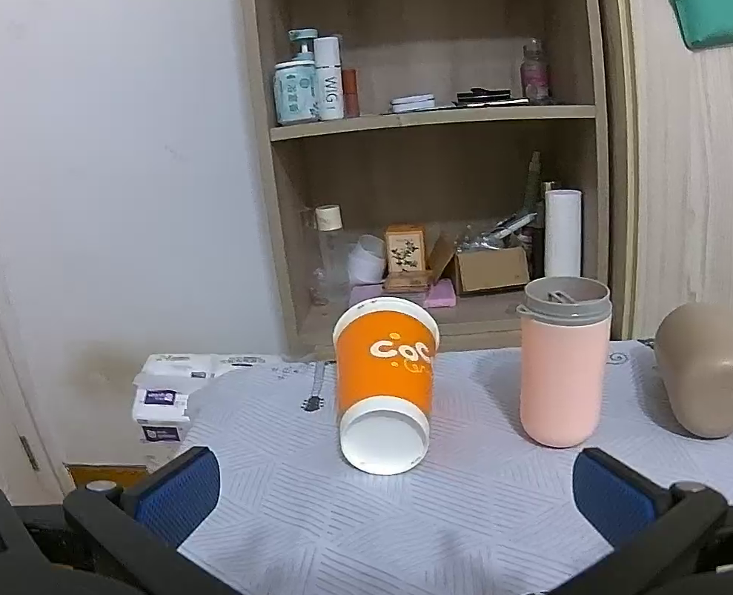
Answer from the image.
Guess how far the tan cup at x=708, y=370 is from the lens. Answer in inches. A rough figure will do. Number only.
13
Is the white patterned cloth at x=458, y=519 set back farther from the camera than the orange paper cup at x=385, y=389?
No.
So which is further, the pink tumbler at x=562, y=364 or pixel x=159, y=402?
pixel x=159, y=402
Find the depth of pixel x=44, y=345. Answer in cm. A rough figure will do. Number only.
123
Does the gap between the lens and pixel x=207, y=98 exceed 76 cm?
Yes.
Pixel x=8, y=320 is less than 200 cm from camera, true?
Yes.
